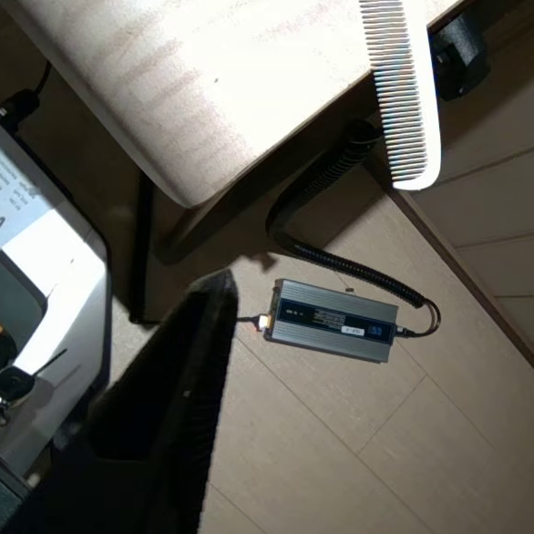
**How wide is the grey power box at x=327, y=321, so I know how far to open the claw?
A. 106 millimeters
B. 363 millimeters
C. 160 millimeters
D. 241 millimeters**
A

